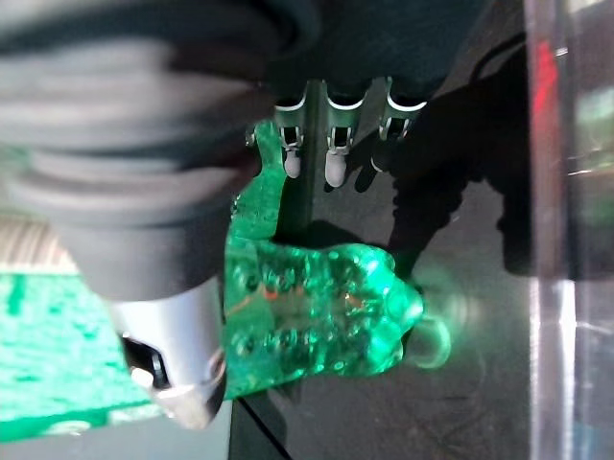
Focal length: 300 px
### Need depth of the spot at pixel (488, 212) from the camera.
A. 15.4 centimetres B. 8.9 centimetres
A

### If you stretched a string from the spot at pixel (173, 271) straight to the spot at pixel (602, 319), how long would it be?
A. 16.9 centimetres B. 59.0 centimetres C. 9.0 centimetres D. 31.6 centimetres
A

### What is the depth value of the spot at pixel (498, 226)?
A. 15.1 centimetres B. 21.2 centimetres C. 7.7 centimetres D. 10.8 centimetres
A

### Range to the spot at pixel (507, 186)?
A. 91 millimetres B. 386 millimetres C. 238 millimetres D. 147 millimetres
D

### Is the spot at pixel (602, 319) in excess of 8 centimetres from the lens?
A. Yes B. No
A

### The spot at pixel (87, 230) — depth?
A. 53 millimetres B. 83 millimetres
A

